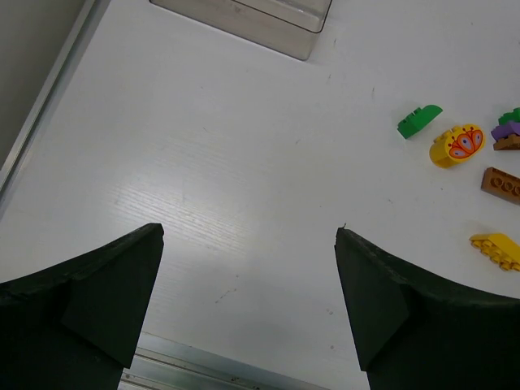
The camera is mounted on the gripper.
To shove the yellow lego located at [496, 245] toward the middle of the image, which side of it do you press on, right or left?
Right.
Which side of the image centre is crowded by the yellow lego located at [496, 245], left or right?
Right.
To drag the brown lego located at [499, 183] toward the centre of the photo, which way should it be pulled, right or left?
Left.
